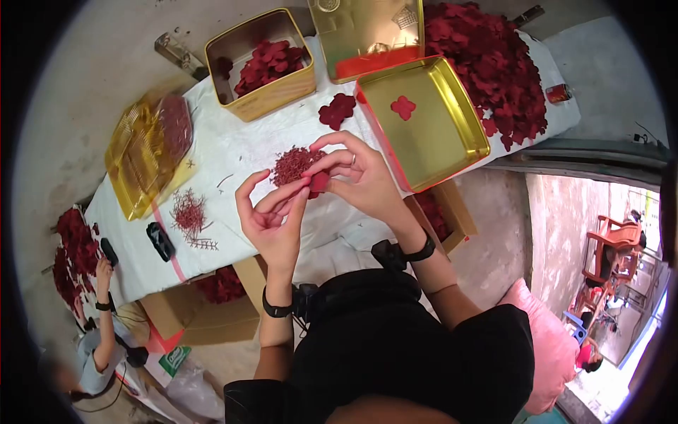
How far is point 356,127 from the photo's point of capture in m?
0.43

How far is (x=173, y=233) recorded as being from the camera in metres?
0.42

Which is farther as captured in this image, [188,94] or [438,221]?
[438,221]

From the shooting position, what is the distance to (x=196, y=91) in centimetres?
37.3

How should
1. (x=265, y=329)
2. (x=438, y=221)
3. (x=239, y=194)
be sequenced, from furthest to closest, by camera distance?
1. (x=438, y=221)
2. (x=265, y=329)
3. (x=239, y=194)

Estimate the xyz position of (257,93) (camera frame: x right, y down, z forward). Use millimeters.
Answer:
(-150, -209, 310)

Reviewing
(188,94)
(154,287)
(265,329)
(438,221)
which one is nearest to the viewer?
(265,329)

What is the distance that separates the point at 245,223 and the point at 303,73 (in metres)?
0.27

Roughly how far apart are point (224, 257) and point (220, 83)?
413mm

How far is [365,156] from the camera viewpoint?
24.3cm

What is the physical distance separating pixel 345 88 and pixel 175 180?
17.98 inches

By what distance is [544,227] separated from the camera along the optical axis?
3.878 feet

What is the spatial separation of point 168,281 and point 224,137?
0.42 meters

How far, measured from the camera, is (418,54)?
39.7cm

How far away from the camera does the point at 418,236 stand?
30.0 cm

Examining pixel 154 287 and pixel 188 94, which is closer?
pixel 188 94

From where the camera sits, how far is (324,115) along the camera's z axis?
1.349 feet

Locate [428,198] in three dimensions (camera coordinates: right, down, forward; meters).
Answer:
(0.340, -0.067, 0.846)

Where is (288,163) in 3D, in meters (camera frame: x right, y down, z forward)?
(-0.116, -0.104, 0.424)

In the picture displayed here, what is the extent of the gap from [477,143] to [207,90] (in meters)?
0.67

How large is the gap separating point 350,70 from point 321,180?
0.36m

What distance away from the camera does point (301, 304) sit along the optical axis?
320 millimetres

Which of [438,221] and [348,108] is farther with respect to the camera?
[438,221]
